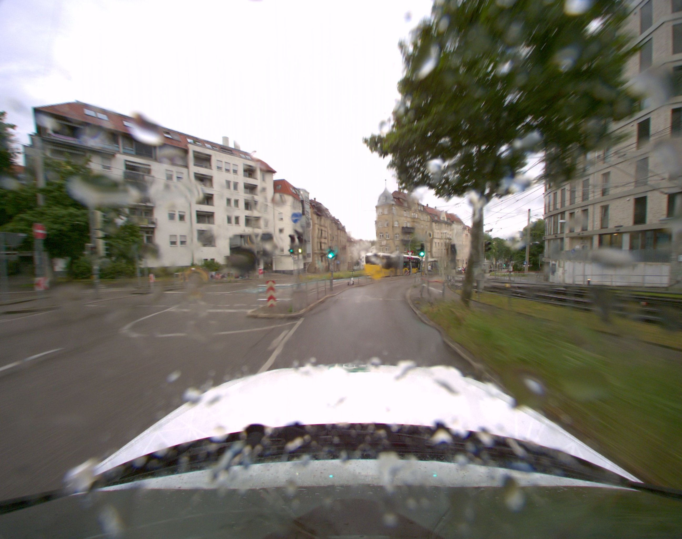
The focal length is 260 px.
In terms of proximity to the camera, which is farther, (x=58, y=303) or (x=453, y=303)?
(x=58, y=303)

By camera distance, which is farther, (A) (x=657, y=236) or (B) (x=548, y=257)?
(B) (x=548, y=257)

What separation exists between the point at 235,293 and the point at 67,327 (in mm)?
8840

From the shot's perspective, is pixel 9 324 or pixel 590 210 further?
pixel 590 210

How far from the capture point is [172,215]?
1428 inches

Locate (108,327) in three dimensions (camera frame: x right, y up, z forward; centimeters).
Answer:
(-596, -146, 640)

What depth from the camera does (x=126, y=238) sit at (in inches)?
937

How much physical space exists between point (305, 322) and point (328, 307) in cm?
267

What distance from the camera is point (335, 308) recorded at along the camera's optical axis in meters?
9.44

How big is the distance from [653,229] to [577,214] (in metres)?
7.95

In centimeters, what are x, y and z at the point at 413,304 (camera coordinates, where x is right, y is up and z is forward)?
(260, -138, 977)

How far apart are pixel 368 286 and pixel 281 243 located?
31.8m

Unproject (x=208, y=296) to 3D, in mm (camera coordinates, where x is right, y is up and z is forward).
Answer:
(-7545, -1553, 14063)

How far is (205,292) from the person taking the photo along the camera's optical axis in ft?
54.4

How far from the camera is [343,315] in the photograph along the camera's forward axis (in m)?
7.78

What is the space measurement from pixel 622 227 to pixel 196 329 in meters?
30.9

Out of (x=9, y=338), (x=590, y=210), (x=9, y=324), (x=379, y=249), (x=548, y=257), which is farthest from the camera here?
(x=379, y=249)

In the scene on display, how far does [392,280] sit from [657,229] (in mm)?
20605

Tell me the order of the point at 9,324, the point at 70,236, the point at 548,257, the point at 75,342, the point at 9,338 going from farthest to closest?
the point at 548,257 > the point at 70,236 > the point at 9,324 > the point at 9,338 > the point at 75,342

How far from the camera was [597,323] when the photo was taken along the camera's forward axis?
555 cm

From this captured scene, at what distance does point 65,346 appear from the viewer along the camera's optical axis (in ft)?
15.8

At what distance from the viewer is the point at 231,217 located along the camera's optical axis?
136ft

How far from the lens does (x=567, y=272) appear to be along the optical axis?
1986 centimetres
